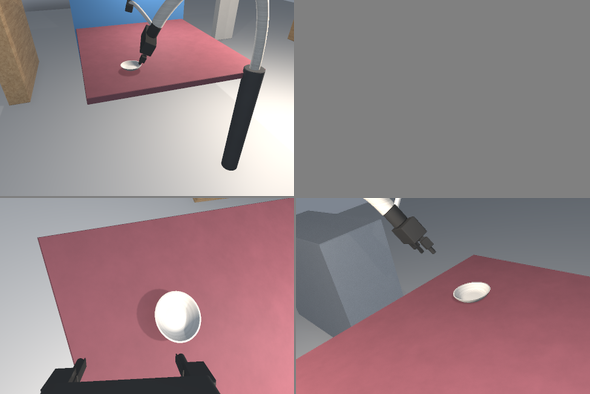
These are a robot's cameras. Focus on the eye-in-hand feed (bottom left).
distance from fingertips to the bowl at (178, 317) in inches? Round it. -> 7
